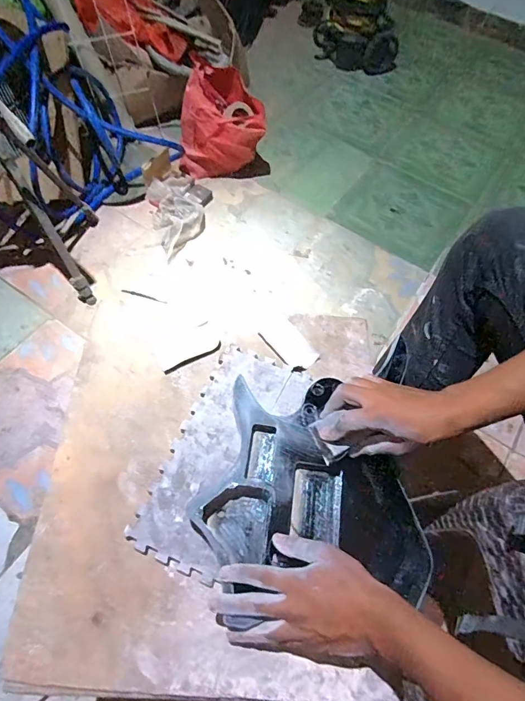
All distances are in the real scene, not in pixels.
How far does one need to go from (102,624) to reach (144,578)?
0.204 ft

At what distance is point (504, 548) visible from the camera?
50.3 centimetres

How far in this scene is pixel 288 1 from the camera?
2022 mm

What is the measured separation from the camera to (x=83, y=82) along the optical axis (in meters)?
1.26

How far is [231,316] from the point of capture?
1.17 m

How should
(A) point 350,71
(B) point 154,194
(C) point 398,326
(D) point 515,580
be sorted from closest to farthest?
1. (D) point 515,580
2. (C) point 398,326
3. (B) point 154,194
4. (A) point 350,71

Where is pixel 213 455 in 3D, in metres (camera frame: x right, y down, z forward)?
(-0.067, 0.143, 0.554)

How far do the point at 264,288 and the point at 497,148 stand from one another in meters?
1.14

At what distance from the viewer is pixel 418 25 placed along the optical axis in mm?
1905

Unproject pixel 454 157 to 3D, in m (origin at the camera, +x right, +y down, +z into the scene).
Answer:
(0.714, -0.718, 1.533)

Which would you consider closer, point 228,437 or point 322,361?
point 228,437

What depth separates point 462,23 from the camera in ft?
6.23

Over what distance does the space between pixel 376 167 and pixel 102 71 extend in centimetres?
95.3

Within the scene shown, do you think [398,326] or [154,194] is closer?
[398,326]

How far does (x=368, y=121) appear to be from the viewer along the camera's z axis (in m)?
1.64

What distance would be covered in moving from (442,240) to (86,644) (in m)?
1.34

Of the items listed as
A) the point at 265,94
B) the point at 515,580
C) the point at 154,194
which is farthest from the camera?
the point at 265,94

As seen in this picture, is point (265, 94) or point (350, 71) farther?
point (350, 71)

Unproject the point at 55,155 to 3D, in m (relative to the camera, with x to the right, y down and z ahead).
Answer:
(-0.580, -0.544, 1.153)

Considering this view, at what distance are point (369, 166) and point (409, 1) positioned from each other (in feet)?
3.17

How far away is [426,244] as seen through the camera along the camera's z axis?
1.32 metres

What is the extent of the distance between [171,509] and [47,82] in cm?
109.1

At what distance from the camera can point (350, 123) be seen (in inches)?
63.39
